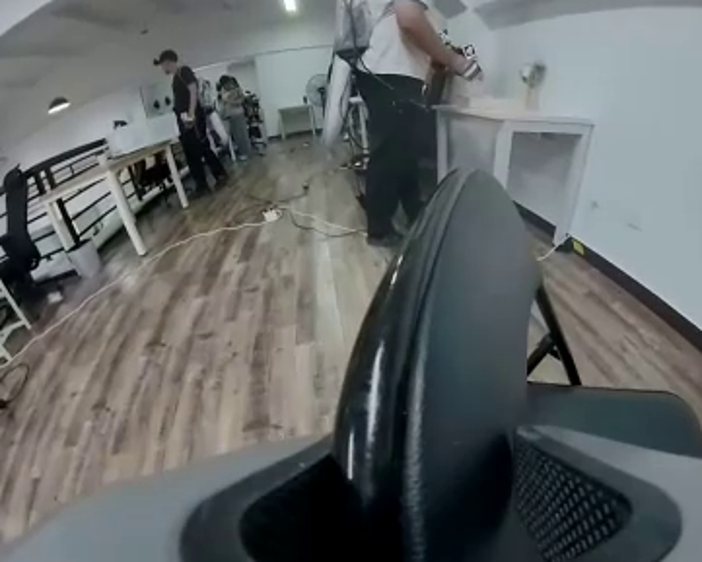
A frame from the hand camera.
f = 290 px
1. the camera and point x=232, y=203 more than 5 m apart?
Nope
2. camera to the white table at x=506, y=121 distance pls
1.07 m
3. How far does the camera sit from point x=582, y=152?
1.16 m
